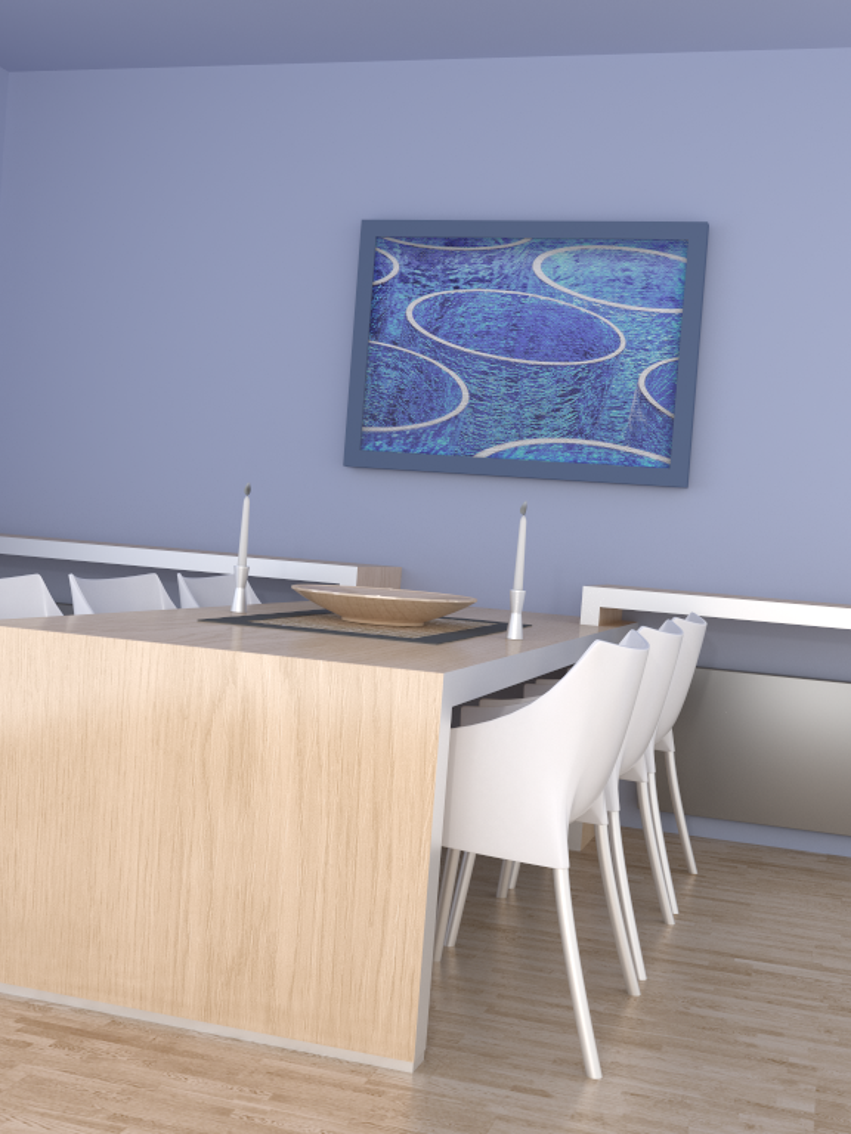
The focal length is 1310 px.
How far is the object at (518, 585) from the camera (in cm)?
328.6
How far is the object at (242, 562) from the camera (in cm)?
349.6
